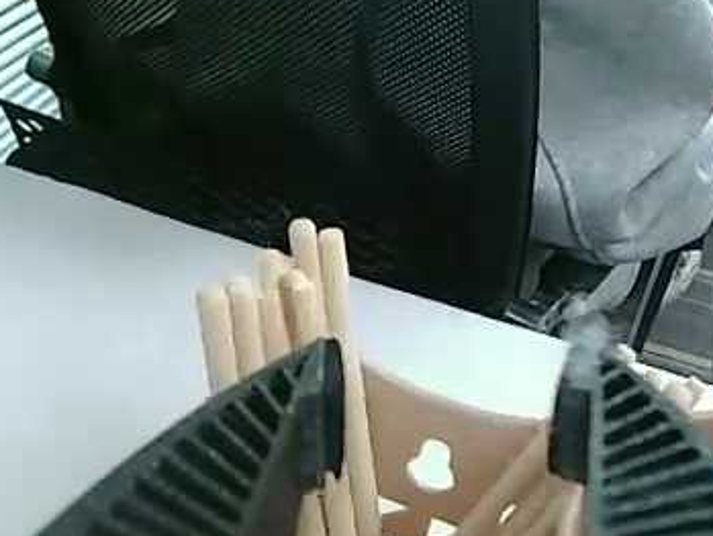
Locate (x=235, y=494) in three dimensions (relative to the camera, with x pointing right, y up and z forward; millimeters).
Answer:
(-13, -25, 105)

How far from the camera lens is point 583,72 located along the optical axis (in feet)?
1.846

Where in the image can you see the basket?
[434, 467]

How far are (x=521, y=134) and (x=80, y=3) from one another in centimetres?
31.5

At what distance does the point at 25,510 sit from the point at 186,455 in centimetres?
28.3

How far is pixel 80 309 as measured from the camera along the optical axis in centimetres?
44.0

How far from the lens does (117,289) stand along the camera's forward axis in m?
0.452

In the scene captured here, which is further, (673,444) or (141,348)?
(141,348)

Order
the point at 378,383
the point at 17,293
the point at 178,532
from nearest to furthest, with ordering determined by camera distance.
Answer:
the point at 178,532 → the point at 378,383 → the point at 17,293

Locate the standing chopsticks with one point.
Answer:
(356,434)

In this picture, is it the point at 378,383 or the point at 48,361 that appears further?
the point at 48,361

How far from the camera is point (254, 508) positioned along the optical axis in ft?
0.338

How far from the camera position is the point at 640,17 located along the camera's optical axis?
1.762 feet

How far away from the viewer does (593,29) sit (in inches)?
21.47

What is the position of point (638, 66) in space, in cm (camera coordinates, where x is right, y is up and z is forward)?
(17.2, 12.2, 55.7)

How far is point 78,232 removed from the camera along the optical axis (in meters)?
0.479

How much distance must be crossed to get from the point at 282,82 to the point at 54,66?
0.269m

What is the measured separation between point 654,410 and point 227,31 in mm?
462

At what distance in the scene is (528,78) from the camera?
44.9 centimetres
